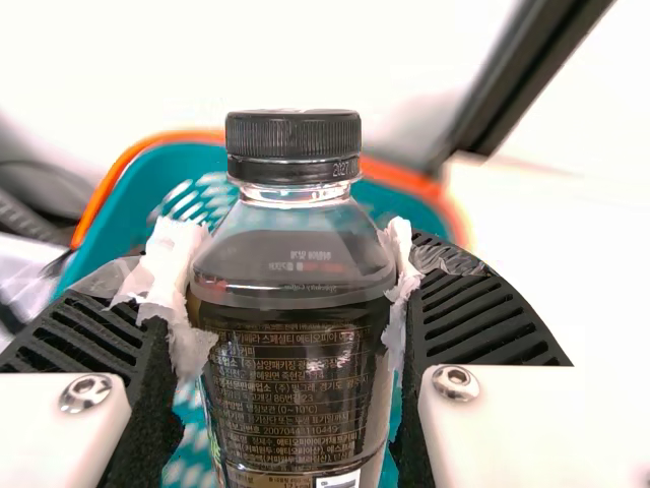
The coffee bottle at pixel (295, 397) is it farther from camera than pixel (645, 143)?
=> no
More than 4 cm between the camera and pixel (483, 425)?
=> yes
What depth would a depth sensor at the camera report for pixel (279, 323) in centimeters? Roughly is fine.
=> 9
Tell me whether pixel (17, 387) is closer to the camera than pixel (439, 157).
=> yes
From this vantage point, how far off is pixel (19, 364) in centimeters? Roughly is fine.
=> 8
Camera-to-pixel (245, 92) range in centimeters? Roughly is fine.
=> 38
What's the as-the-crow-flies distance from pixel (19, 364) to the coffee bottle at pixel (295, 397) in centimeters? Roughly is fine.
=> 6
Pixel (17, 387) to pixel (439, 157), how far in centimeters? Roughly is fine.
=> 38
